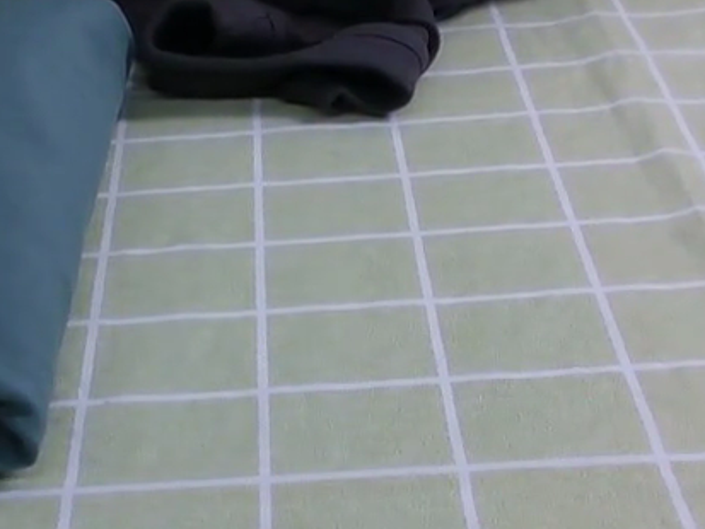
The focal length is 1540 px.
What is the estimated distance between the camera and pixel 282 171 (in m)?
0.522

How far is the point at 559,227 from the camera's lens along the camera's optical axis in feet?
1.579

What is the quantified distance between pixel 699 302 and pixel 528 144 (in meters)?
0.110

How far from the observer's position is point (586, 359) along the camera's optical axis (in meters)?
0.419

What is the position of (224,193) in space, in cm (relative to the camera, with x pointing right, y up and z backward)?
(-4.2, 2.3, -51.1)

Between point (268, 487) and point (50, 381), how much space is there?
0.063 meters

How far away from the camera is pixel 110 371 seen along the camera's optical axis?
42.3 centimetres

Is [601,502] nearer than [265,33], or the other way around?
[601,502]

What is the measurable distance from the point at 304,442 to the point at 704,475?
98 millimetres

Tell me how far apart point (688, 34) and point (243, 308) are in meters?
0.241

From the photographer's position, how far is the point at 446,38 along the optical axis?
610 mm

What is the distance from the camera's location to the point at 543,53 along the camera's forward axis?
59.2cm

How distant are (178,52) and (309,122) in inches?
2.25

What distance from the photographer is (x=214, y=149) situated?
540 mm

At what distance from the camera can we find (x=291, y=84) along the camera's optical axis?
1.833 feet

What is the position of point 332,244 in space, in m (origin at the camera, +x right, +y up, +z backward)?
(-0.006, 0.006, -0.479)

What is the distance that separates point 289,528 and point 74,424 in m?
0.073

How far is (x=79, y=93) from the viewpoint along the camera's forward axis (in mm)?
495

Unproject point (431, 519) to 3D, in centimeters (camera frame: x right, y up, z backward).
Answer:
(1.9, -6.0, -36.4)
